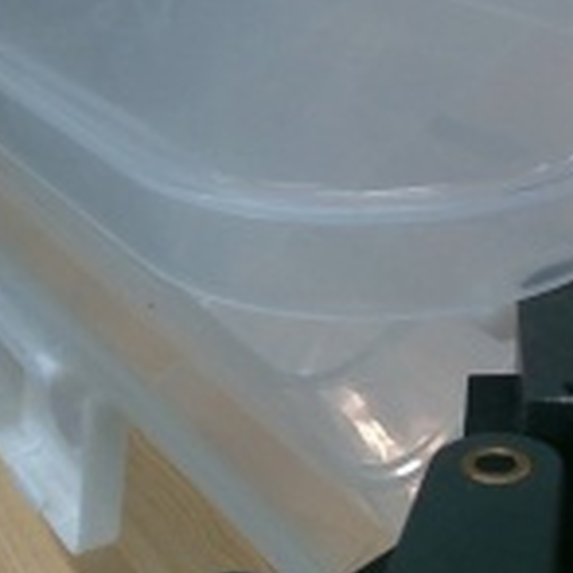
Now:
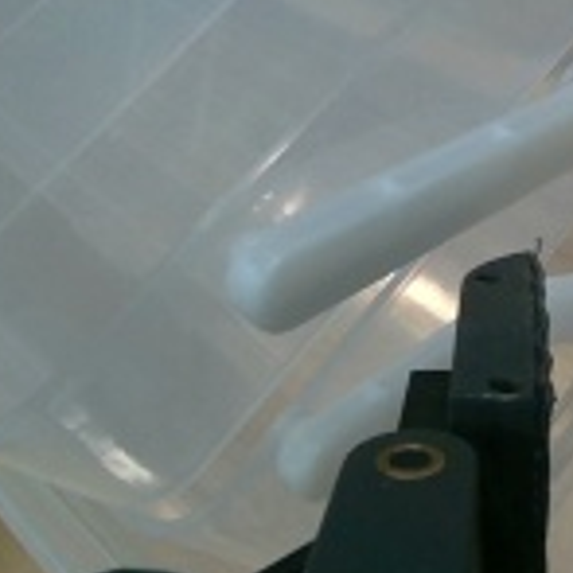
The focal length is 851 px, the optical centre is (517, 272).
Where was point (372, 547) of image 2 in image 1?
on the gripper
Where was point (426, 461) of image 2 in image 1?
on the gripper
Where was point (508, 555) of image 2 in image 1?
on the gripper
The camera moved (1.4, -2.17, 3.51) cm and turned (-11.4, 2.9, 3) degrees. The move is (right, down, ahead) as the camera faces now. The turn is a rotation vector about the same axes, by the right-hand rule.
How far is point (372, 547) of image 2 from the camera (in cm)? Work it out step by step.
Same point in image 1: it moves with the camera, so can't triangulate
Estimated depth ≈ 6.1 cm
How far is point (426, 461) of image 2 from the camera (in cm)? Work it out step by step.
Same point in image 1: it moves with the camera, so can't triangulate
Estimated depth ≈ 7.3 cm
